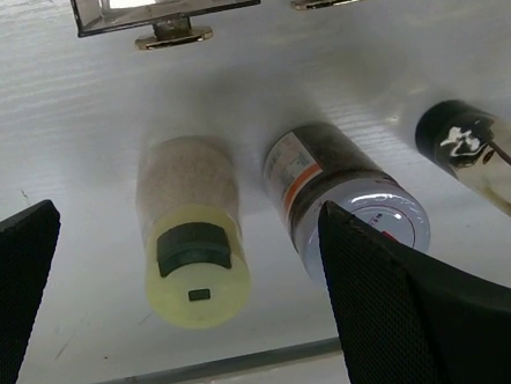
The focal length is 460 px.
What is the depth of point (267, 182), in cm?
28.4
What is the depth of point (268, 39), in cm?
26.6
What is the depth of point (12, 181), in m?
0.285
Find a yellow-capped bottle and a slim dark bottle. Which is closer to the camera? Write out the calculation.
Yellow-capped bottle: pixel (192, 243), depth ≈ 19.3 cm
Slim dark bottle: pixel (494, 162), depth ≈ 23.2 cm
Compare the depths: 19.3 < 23.2
Answer: yellow-capped bottle
